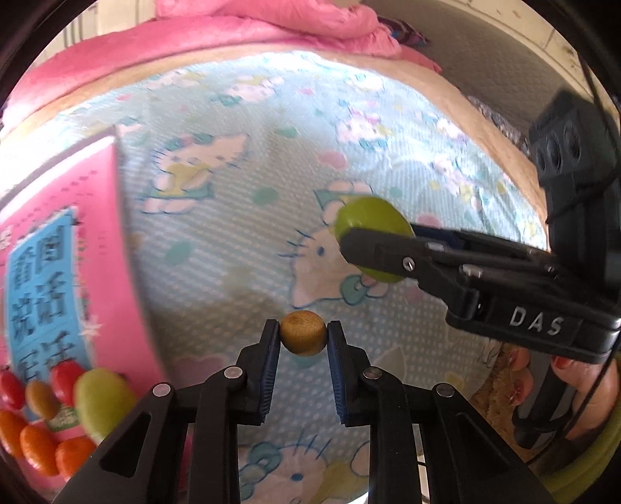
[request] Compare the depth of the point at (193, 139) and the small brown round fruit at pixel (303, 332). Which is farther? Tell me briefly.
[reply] I think the point at (193, 139).
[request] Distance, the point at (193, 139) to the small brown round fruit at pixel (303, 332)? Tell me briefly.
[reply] Somewhere around 0.220 metres.
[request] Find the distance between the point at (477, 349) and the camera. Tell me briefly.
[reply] I'd estimate 0.162 metres.
